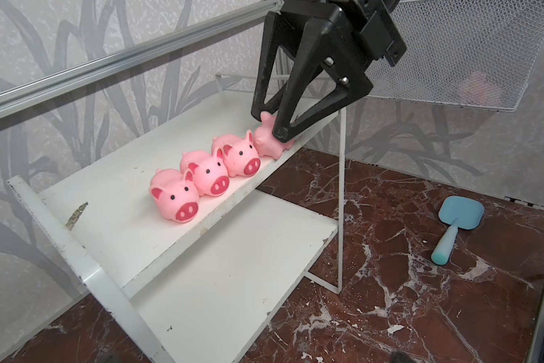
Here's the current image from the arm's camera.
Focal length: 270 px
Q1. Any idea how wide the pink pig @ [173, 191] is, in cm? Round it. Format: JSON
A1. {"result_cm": 3}

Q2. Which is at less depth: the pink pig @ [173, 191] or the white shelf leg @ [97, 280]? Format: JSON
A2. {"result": "white shelf leg"}

